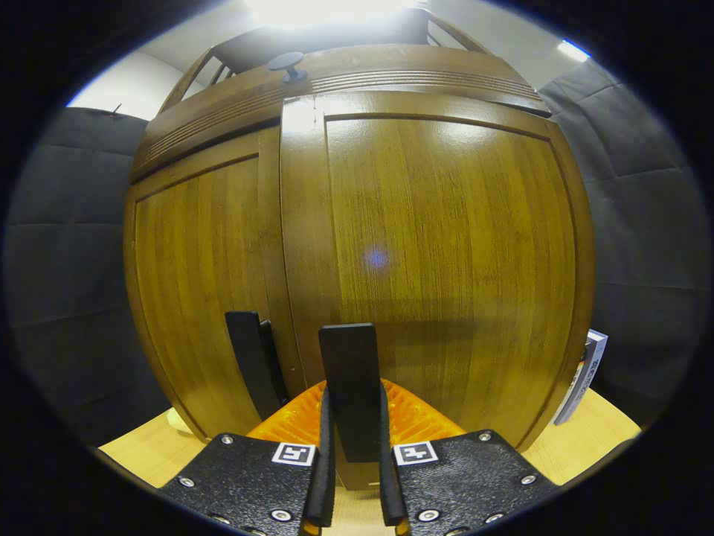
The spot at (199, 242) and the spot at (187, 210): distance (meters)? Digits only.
0.046
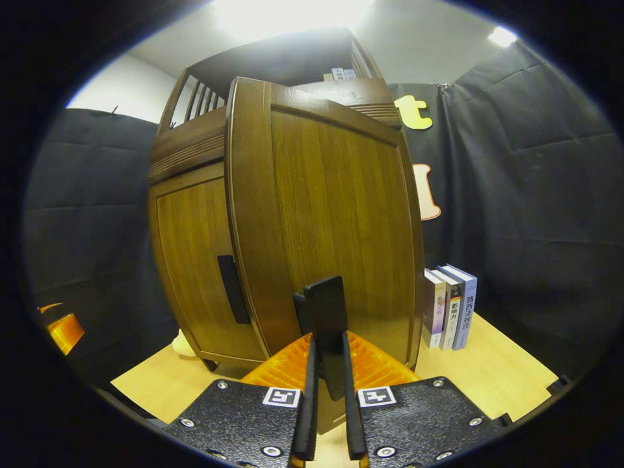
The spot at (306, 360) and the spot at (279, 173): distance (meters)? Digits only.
0.158
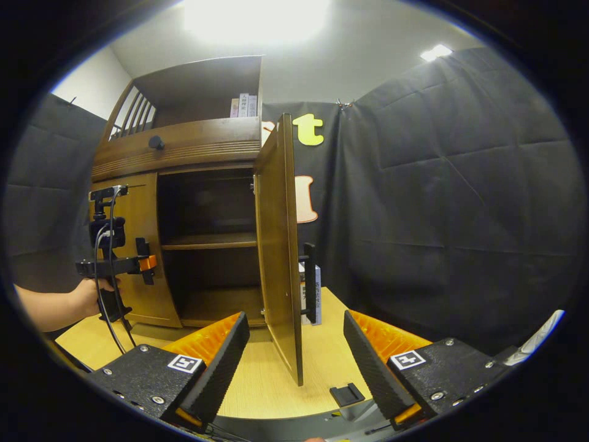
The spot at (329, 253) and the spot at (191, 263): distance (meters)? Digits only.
0.815
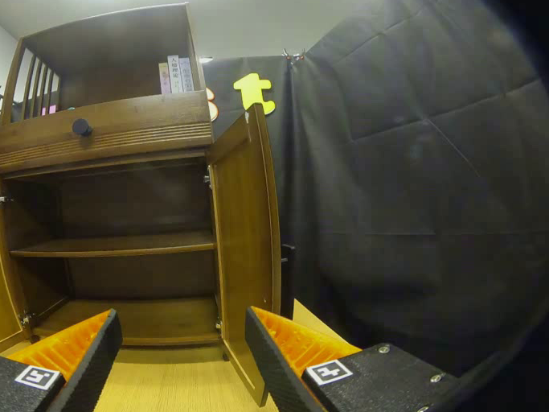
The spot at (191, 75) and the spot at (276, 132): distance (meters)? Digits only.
0.628
